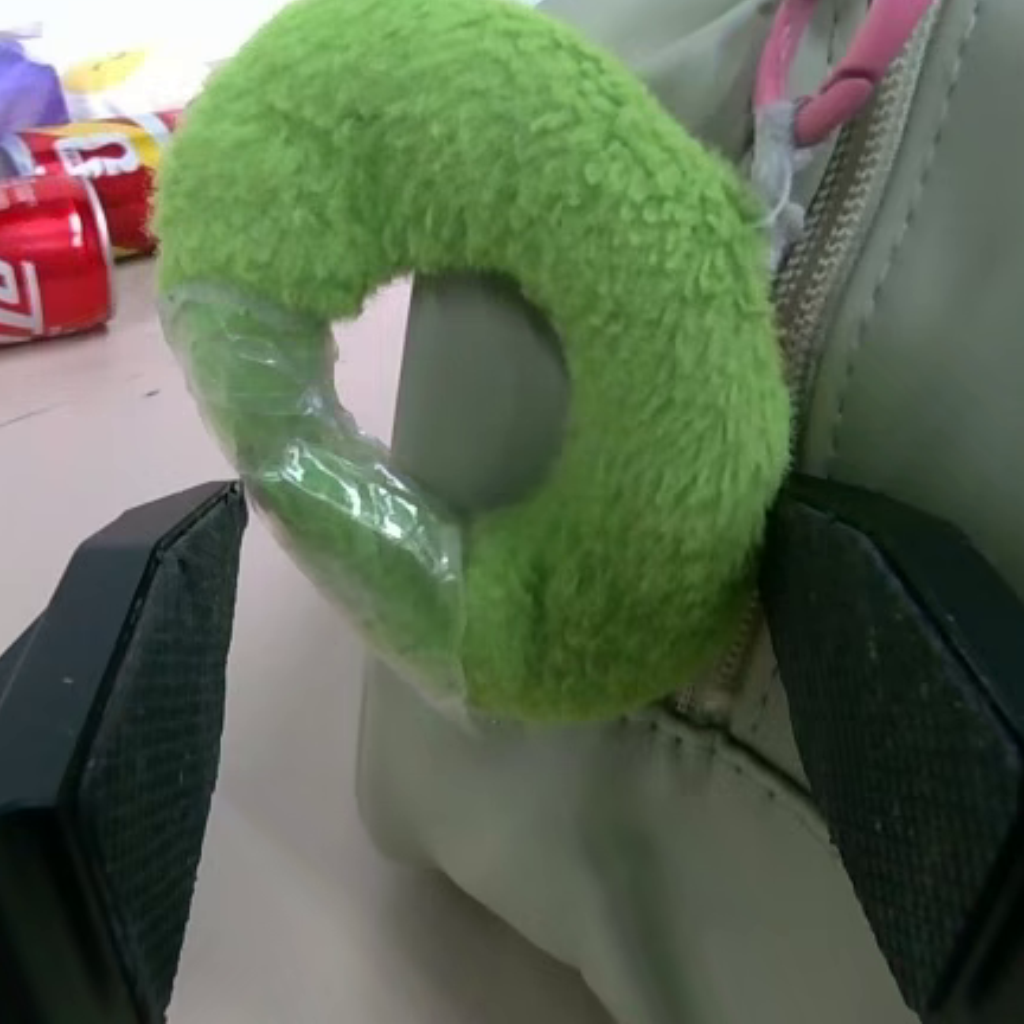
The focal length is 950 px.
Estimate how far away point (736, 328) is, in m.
0.09
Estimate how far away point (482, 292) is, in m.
0.10
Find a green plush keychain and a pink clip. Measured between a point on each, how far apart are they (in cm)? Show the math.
Green plush keychain: at (600, 361), depth ≈ 8.9 cm
Pink clip: at (861, 8), depth ≈ 8.9 cm
Gap in the image plane ≈ 4.2 cm
Depth gap = 8.9 − 8.9 = 0.0 cm
Distance = √(gap in the image plane² + depth gap²) = √(4.2² + 0.0²) = 4.2 cm
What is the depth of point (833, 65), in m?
0.09
